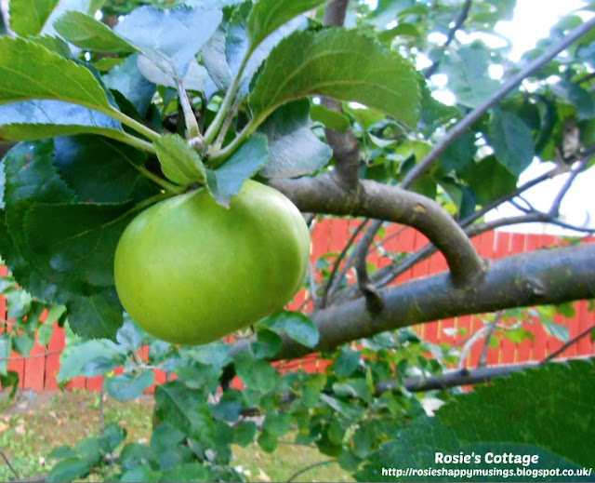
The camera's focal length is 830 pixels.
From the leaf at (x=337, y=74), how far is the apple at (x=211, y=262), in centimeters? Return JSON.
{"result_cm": 8.9}
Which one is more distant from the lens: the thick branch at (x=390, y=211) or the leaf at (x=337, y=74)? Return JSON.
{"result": "thick branch"}
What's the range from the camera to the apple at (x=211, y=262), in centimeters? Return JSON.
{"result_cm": 33.2}
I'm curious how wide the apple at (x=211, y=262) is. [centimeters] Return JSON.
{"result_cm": 8.1}
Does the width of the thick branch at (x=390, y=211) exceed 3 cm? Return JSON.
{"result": false}
